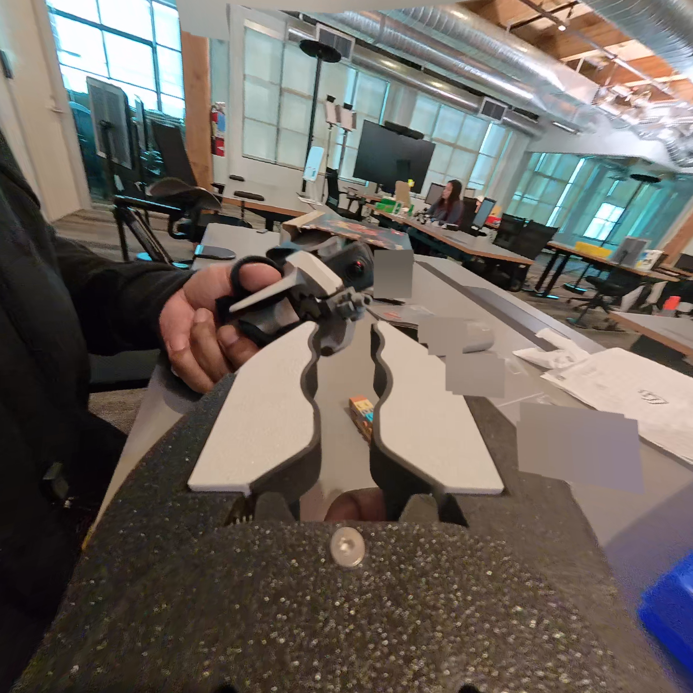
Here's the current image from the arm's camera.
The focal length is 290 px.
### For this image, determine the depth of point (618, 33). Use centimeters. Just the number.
351.6

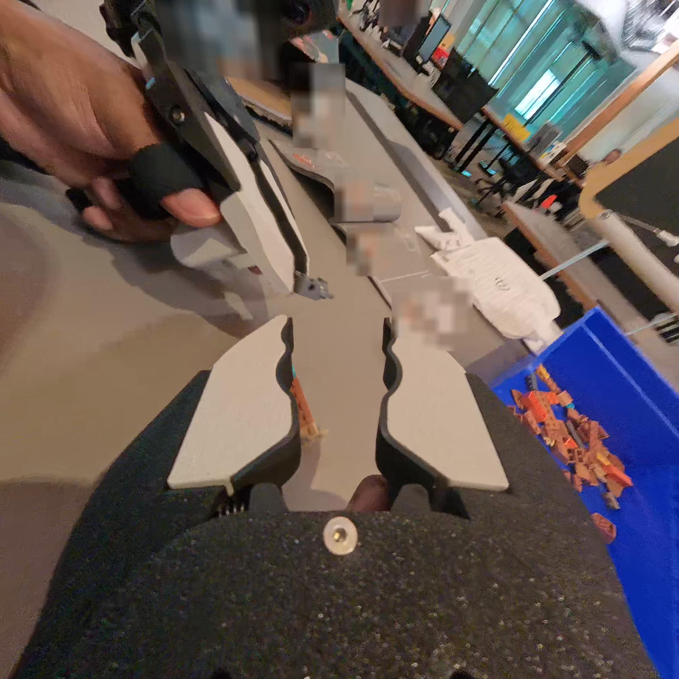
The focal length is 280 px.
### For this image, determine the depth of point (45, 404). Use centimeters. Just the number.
14.1

